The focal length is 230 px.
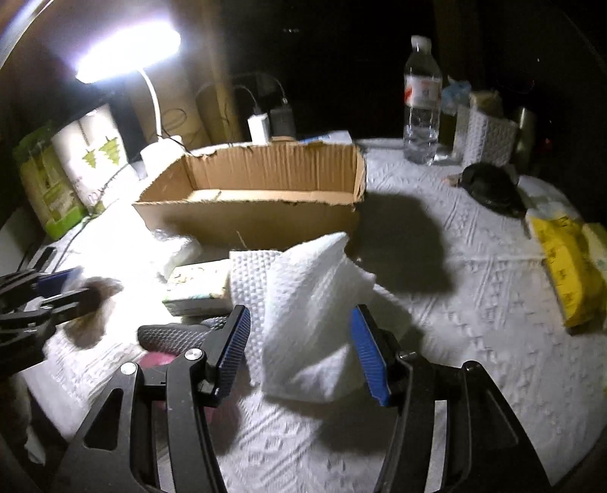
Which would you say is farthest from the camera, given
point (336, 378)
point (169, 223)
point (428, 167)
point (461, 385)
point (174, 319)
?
point (428, 167)

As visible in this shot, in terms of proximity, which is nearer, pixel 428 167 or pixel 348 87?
pixel 428 167

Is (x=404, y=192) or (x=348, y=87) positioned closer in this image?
(x=404, y=192)

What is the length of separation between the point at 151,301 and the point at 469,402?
0.836 feet

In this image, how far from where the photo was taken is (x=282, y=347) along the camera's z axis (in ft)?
0.391

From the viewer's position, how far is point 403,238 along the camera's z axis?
22.8cm

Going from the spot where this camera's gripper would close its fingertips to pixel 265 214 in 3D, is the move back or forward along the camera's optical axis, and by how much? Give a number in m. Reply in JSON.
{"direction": "forward", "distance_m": 0.058}

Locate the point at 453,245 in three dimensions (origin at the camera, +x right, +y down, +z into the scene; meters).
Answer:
(0.162, -0.002, 0.211)

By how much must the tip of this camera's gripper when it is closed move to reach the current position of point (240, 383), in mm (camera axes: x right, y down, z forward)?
(-45, 61, 14)

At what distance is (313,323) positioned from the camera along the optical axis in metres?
0.122

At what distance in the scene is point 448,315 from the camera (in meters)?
0.160

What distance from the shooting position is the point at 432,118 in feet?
0.923

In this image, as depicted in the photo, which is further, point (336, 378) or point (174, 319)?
point (174, 319)

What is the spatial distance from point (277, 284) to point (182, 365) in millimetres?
71

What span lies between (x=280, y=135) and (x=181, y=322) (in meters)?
0.329

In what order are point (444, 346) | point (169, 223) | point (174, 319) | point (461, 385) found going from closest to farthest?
point (461, 385) < point (444, 346) < point (174, 319) < point (169, 223)

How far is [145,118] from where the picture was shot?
1.441 ft

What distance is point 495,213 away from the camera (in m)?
0.238

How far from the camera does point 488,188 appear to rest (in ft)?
0.745

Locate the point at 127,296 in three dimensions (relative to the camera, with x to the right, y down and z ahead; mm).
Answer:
(-193, 55, 203)

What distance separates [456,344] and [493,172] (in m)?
0.247

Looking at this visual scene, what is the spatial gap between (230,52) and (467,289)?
66.9cm

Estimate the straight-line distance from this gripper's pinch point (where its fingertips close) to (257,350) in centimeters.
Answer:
4.5

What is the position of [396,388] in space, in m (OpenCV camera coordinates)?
(0.032, 0.047, 0.063)

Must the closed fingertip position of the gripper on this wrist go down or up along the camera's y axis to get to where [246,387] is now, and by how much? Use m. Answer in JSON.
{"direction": "down", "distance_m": 0.062}

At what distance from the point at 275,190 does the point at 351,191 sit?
10.3cm

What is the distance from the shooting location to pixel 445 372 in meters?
0.066
